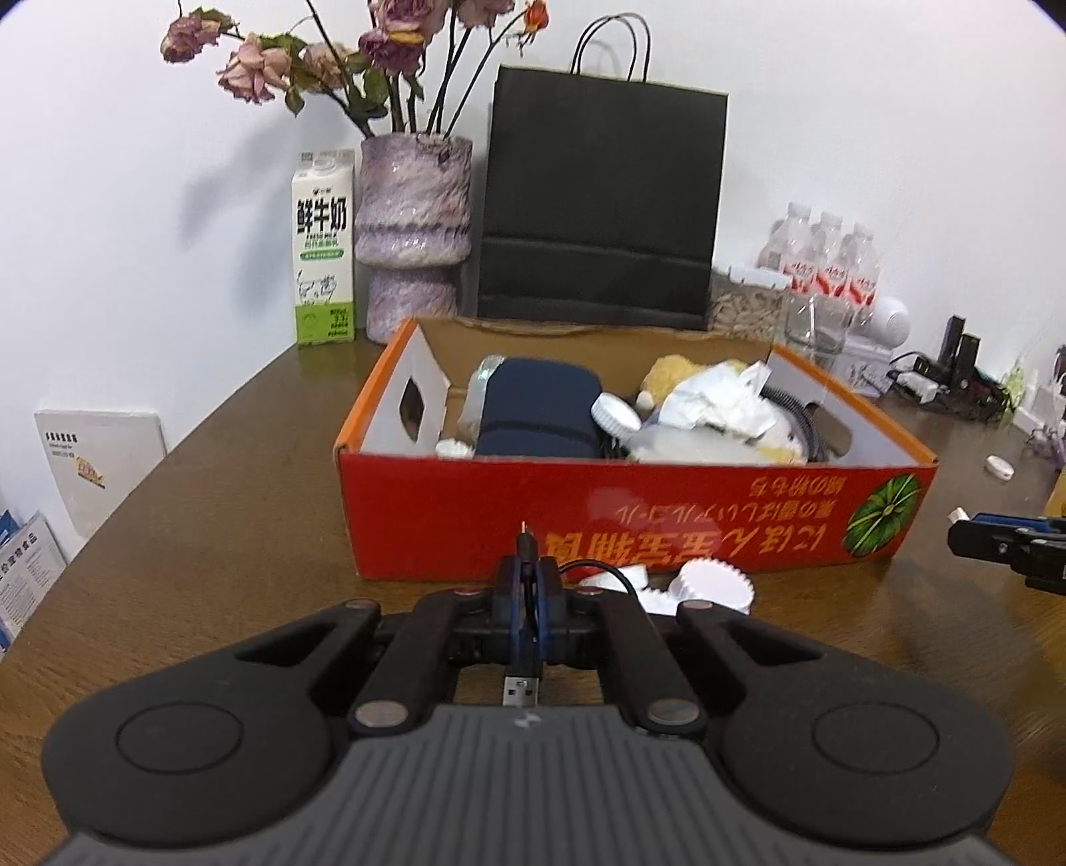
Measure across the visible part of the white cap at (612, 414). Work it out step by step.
Actual size ~ 2.9 cm
Edges: (596, 399), (634, 434)
Size in the image = sqrt((634 - 596)**2 + (434 - 399)**2) = 52 px
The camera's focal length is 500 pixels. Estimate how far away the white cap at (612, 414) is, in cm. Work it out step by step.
Depth = focal length * actual size / size in the image = 500 * 2.9 / 52 = 27.9 cm
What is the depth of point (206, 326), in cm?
63.0
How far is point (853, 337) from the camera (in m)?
0.568
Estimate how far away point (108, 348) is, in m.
0.629
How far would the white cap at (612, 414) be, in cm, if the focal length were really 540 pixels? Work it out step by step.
Depth = focal length * actual size / size in the image = 540 * 2.9 / 52 = 30.1 cm
